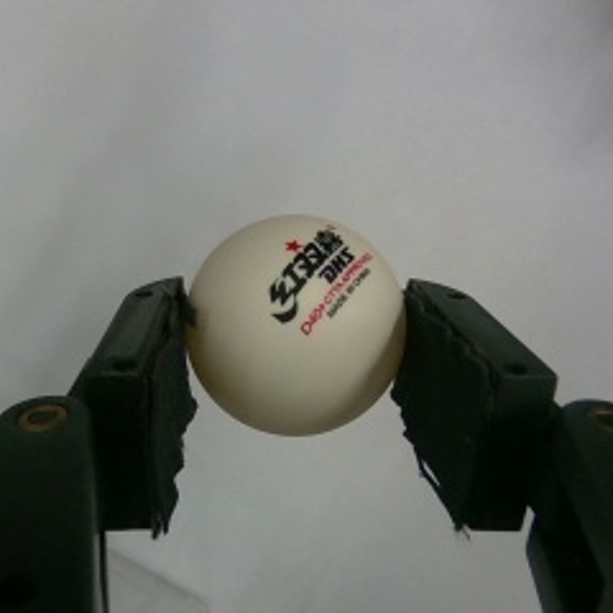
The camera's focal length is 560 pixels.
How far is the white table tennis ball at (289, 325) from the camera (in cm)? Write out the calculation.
True size ≈ 3.6 cm
Endpoints: (195, 325), (404, 325)
Apparent size = 404 − 195 = 209 px
Depth = focal length × true size / apparent size = 560 × 3.6 / 209 = 9.6 cm
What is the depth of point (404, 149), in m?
0.271
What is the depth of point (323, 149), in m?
0.270
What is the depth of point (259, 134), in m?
0.269
